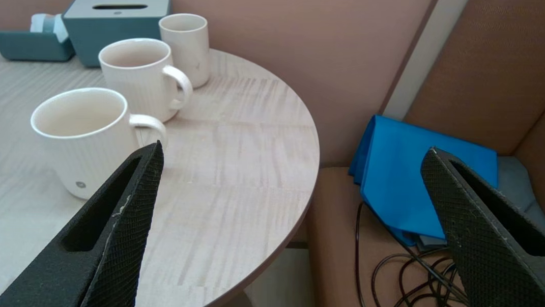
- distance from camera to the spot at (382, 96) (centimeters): 78.6
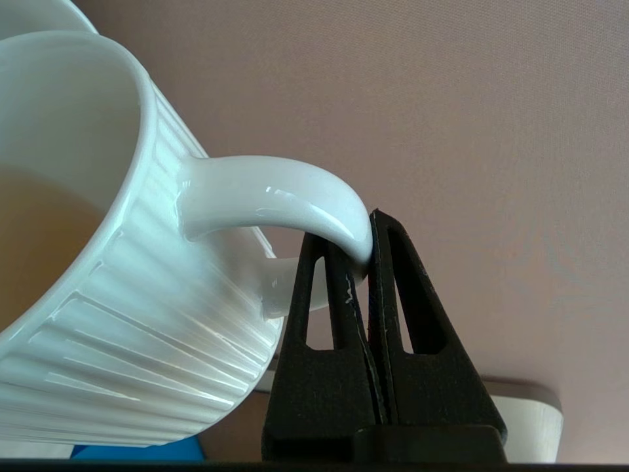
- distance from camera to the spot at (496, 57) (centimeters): 27.0
